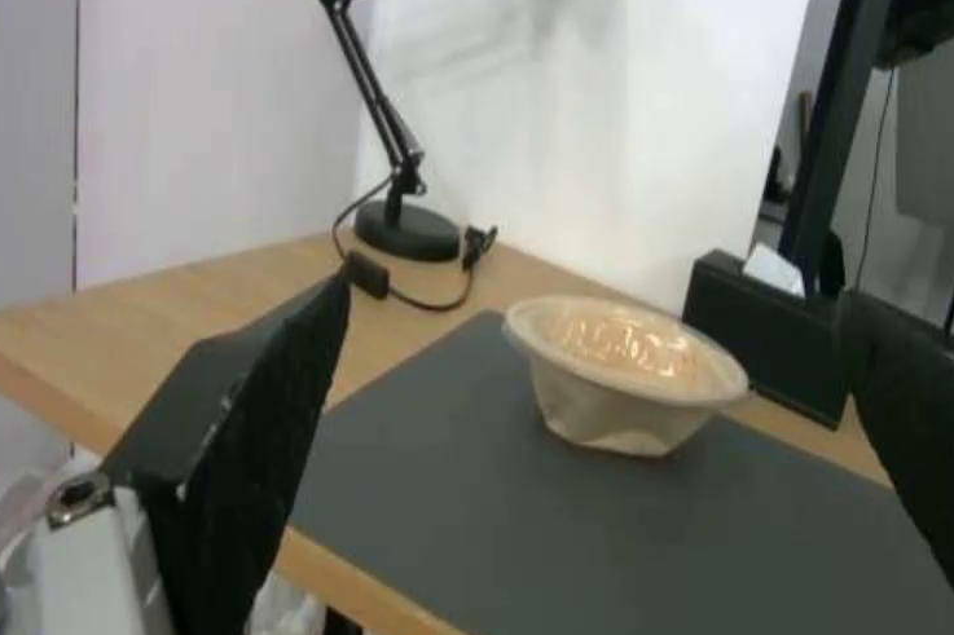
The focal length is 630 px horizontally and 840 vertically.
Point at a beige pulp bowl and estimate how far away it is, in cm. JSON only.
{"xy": [631, 380], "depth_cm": 48.0}
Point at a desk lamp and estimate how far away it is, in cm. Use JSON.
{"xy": [432, 241], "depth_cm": 84.5}
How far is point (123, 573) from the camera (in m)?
0.067
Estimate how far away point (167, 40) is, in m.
0.908
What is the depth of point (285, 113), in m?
1.071
